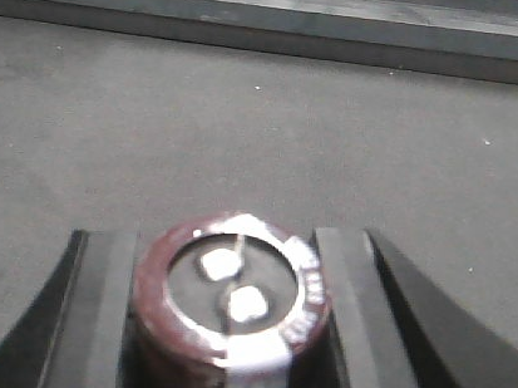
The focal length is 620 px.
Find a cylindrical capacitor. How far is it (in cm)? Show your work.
Pixel: (231, 303)
Edges: (137, 320), (326, 320)
Apparent size = 326 - 137 = 189 px
Physical size ≈ 2.6 cm
Depth = focal length · physical size / apparent size = 620 · 2.6 / 189 = 8.5 cm
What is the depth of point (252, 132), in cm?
78.9
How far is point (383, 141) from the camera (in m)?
0.784
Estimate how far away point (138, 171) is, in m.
0.712
